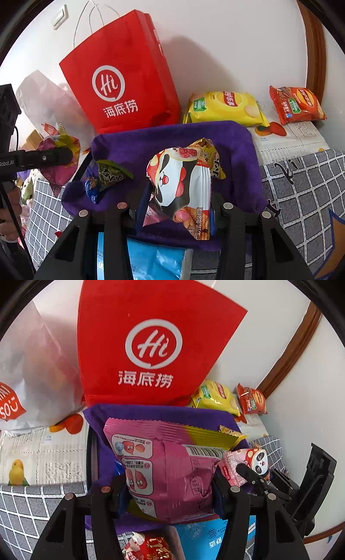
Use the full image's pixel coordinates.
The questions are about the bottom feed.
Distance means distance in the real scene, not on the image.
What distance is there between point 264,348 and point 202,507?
56.0 cm

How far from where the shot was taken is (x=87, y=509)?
0.060m

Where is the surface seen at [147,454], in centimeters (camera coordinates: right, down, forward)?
(-1.4, 1.5, 7.9)

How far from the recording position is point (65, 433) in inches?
7.82

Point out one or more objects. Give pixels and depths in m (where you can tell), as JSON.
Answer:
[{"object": "purple cloth-lined tray", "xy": [155, 413], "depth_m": 0.264}, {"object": "white plastic bag", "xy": [32, 377]}]

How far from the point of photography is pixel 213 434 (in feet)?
0.316

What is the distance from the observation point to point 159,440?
0.280 feet

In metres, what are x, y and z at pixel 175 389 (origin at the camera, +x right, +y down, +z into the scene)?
(0.009, -0.078, 0.250)

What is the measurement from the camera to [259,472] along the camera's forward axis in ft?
0.555

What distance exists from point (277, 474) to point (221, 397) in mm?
257

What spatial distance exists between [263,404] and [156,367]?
50.7cm

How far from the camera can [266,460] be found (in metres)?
0.168

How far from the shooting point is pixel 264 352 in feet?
1.168

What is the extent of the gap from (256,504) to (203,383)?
0.332m

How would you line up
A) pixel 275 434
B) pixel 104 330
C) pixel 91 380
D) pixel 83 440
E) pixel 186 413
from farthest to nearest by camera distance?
1. pixel 275 434
2. pixel 186 413
3. pixel 83 440
4. pixel 91 380
5. pixel 104 330

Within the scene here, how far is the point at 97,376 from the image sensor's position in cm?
18.0

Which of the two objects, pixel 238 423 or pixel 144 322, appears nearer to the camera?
pixel 144 322
